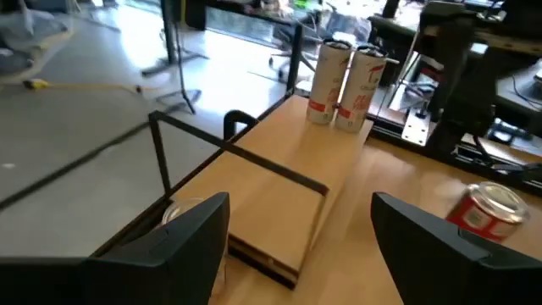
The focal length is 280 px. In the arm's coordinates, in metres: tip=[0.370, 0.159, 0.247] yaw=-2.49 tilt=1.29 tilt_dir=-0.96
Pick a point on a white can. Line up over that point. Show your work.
White can: pixel (335, 50)
Where the gripper would land: below the picture
Offset right in the picture ≈ 0.105 m
Offset up in the picture ≈ 0.415 m
Picture right, in the arm's axes = (cos(yaw), sin(yaw)) = (cos(-2.49), sin(-2.49)) = (-0.795, -0.606)
Picture up, in the arm's axes = (-sin(yaw), cos(yaw)) = (0.606, -0.795)
Move = offset right × picture right + offset up × picture up = 0.105 × (-0.795, -0.606) + 0.415 × (0.606, -0.795) = (0.168, -0.394) m
New position = tip + move = (0.370, 0.159) + (0.168, -0.394) = (0.538, -0.235) m
Distance to move = √(0.168² + (-0.394)²) = 0.428 m
Lined up before the move (within 0.02 m)? 0.428 ≥ 0.02, so no
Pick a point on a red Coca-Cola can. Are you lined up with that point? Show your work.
Red Coca-Cola can: pixel (489, 212)
Where the gripper would land: below the picture
Offset right in the picture ≈ 0.263 m
Offset up in the picture ≈ 0.140 m
Picture right, in the arm's axes = (cos(yaw), sin(yaw)) = (cos(-2.49), sin(-2.49)) = (-0.795, -0.606)
Picture up, in the arm's axes = (-sin(yaw), cos(yaw)) = (0.606, -0.795)
Move = offset right × picture right + offset up × picture up = 0.263 × (-0.795, -0.606) + 0.140 × (0.606, -0.795) = (-0.124, -0.271) m
New position = tip + move = (0.370, 0.159) + (-0.124, -0.271) = (0.246, -0.112) m
Distance to move = √((-0.124)² + (-0.271)²) = 0.298 m
Lined up (within 0.02 m)? 0.298 ≥ 0.02, so no
